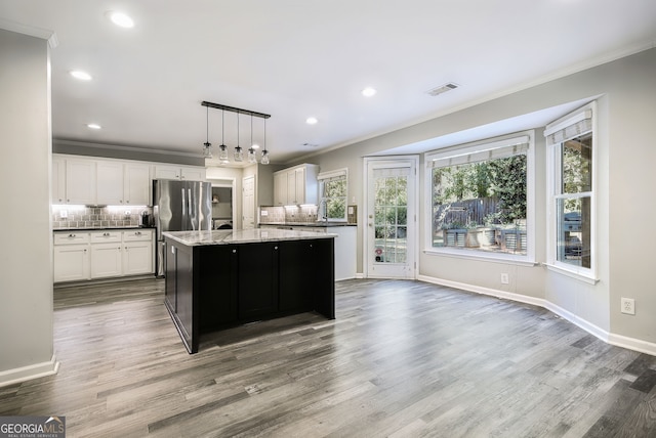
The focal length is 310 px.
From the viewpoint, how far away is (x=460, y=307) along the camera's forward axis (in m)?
3.65

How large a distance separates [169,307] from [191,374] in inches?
66.2

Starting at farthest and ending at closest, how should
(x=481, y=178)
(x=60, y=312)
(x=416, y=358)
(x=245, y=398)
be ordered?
1. (x=481, y=178)
2. (x=60, y=312)
3. (x=416, y=358)
4. (x=245, y=398)

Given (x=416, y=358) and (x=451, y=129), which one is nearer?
(x=416, y=358)

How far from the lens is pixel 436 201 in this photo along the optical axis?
16.3 feet

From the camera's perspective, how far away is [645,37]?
235 cm

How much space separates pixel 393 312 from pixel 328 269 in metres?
0.89

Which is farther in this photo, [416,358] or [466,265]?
[466,265]

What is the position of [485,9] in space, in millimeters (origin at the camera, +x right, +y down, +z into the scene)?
(1032, -1375, 2041)

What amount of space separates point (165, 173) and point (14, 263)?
4.21 meters

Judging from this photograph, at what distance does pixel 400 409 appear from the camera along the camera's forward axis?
69.2 inches

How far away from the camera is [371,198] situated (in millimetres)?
5422

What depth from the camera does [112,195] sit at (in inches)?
216

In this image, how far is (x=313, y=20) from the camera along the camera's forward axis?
2.15 meters

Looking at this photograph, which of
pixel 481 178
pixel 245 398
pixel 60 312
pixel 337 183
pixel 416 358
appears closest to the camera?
pixel 245 398

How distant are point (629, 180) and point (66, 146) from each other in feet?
25.1

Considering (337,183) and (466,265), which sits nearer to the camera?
(466,265)

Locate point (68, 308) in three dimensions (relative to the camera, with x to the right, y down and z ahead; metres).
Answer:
(-3.05, 1.05, 3.65)

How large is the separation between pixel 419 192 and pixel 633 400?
3581 mm

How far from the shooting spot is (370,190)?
17.8 ft

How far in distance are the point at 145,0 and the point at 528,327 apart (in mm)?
4042

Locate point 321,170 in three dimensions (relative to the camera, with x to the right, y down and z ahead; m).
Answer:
(-0.14, -1.03, 6.56)

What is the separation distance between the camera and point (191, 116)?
13.5 ft
